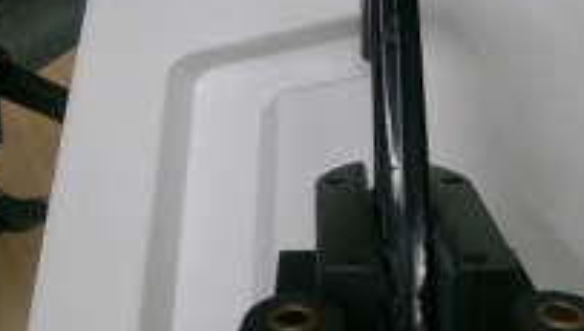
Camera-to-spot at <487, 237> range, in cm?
About 7.7 cm.

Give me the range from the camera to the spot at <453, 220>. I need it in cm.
8.2 cm from the camera.

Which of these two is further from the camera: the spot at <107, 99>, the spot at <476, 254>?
The farther one is the spot at <107, 99>.

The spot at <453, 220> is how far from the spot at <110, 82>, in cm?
Estimated: 12.1 cm.

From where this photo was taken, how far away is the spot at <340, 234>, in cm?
It's roughly 8.3 cm from the lens.

